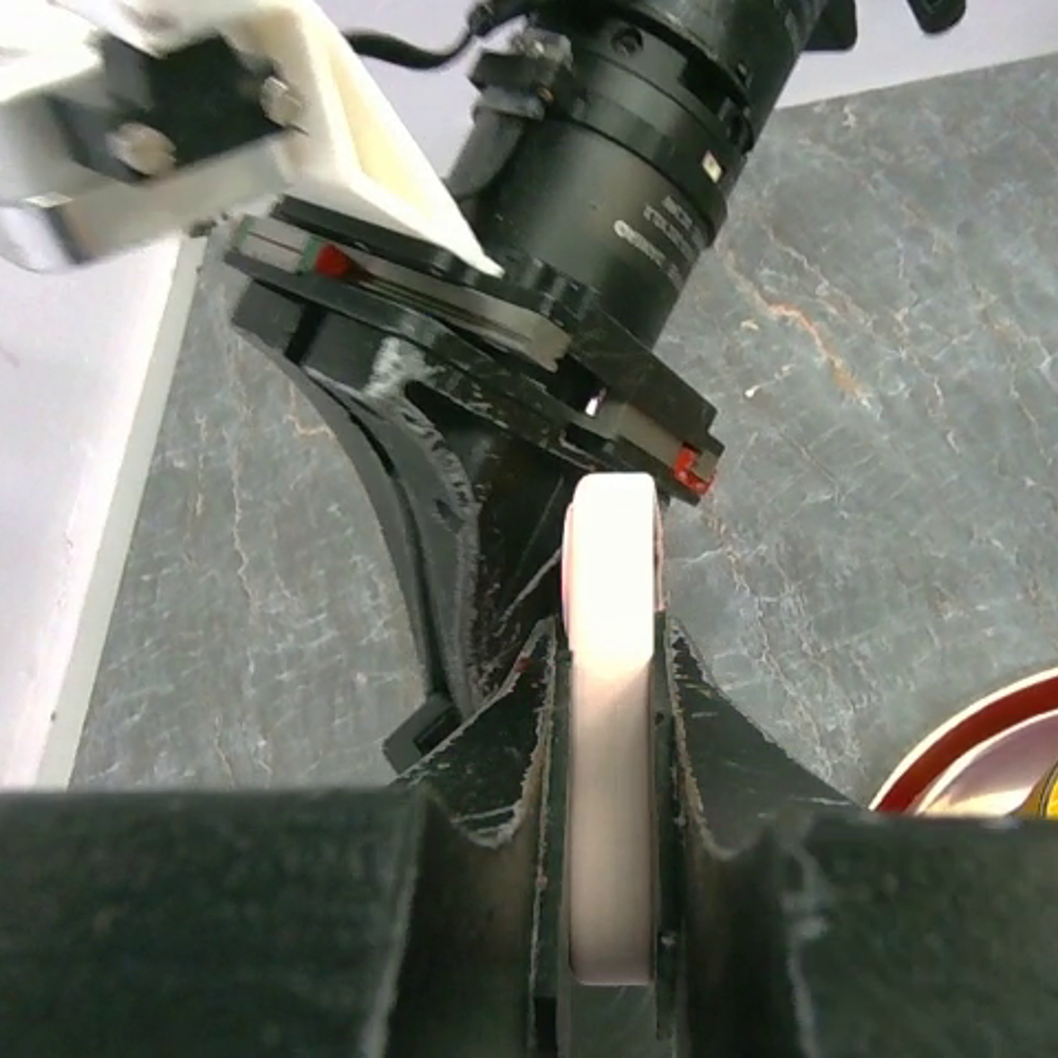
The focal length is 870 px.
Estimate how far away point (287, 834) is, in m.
0.034
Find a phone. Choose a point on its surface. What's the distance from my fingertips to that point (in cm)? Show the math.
Where the fingertips would meet: at (620, 640), depth ≈ 14.9 cm
Phone: at (618, 541), depth ≈ 12.6 cm
Ahead = object depth − fingertip depth = 12.6 − 14.9 = -2.3 cm
Right of the fingertips ≈ 0.0 cm
Down from the fingertips ≈ -1.7 cm
Total distance = √(ahead² + right² + down²) = √((-2.3)² + 0.0² + (-1.7)²) = 2.9 cm
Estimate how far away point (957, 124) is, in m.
0.542
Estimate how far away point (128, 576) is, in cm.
50.4
